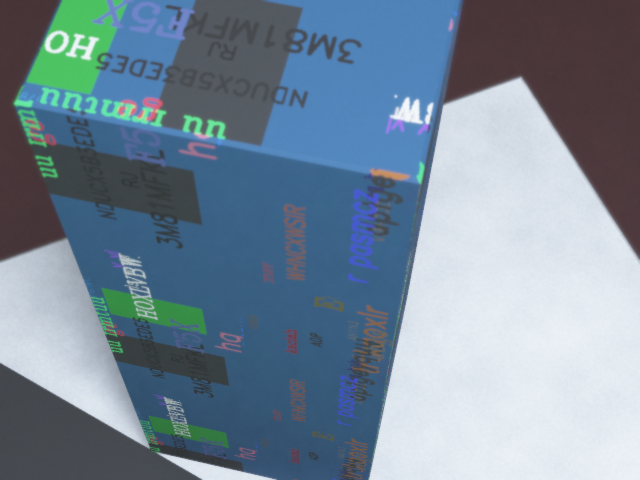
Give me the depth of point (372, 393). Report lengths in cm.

Around 27.6 centimetres.

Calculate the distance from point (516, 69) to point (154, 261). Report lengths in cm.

Somewhere around 124.8 centimetres.

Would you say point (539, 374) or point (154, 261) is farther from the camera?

Point (539, 374) is further.

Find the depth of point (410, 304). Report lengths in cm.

39.7 centimetres or so.

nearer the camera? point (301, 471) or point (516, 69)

Should be point (301, 471).

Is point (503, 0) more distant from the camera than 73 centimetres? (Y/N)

Y

